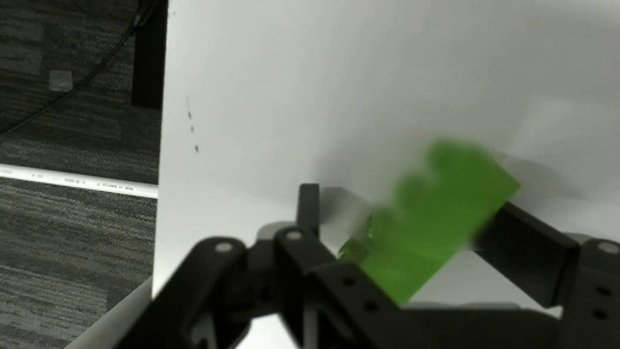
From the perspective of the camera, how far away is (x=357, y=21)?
15.9cm

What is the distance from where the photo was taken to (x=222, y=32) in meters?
0.17

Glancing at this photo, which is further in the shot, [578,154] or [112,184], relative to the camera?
[112,184]

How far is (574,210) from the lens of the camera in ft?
0.51

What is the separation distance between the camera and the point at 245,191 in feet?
0.58

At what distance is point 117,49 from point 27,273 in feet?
2.13

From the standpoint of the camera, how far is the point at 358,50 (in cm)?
16.0

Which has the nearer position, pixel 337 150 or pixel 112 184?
pixel 337 150

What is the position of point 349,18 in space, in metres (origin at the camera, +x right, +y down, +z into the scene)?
(0.014, -0.057, 0.159)

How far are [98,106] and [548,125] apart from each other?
3.561 feet

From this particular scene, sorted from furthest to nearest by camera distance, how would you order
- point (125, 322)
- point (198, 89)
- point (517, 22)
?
point (125, 322) → point (198, 89) → point (517, 22)

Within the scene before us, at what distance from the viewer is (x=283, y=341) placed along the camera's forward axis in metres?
0.18

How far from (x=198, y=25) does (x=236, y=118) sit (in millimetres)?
38

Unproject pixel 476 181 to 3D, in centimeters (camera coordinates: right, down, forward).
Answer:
(5.4, 0.2, 14.0)

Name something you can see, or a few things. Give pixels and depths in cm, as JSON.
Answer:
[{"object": "green block", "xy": [441, 219], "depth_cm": 14.0}]

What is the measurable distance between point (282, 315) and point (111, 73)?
105.7 centimetres

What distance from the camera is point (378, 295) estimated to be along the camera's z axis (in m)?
0.09

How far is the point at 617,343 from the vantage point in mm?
72
